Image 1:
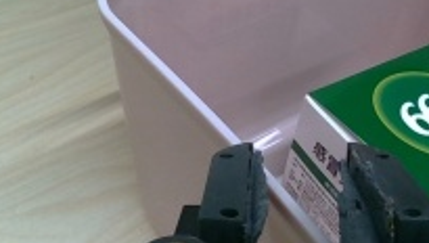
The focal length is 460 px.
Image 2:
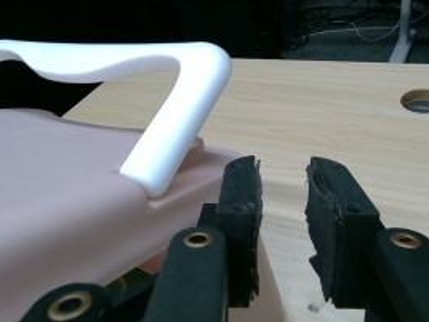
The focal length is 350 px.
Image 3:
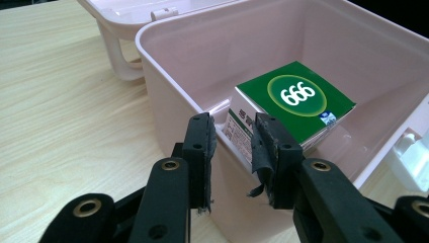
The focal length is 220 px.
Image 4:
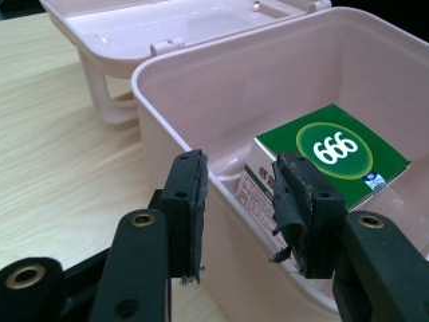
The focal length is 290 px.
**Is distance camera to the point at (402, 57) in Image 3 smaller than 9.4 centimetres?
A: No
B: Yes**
A

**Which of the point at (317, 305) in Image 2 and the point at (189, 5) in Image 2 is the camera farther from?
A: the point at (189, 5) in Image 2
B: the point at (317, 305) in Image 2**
A

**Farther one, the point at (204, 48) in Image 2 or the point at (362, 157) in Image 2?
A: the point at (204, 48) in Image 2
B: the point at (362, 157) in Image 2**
B

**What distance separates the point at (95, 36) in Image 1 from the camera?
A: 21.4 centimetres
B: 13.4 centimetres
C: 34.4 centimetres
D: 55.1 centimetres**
C

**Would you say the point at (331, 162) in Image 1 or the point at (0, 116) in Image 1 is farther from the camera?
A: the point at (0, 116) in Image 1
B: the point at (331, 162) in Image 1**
A

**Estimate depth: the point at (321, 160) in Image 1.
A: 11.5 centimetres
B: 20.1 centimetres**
B

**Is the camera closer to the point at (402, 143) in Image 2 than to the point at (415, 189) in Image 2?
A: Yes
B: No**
B

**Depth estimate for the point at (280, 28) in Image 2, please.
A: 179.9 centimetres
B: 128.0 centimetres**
A

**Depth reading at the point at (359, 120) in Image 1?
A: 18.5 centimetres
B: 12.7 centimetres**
A

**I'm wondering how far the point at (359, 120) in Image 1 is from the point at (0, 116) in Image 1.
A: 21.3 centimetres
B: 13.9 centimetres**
A

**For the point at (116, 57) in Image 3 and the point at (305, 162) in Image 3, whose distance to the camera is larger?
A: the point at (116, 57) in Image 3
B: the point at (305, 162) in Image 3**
A

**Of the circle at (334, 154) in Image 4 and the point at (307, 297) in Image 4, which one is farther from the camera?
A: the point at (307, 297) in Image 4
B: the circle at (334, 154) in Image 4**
B

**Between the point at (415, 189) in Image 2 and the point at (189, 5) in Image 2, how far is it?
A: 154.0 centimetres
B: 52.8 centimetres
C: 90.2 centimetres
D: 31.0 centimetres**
A

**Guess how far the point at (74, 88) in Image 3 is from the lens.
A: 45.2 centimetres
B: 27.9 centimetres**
B

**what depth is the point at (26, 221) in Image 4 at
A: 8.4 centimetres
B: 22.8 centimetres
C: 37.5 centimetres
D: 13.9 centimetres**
B

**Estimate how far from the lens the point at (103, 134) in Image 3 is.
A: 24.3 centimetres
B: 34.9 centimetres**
A

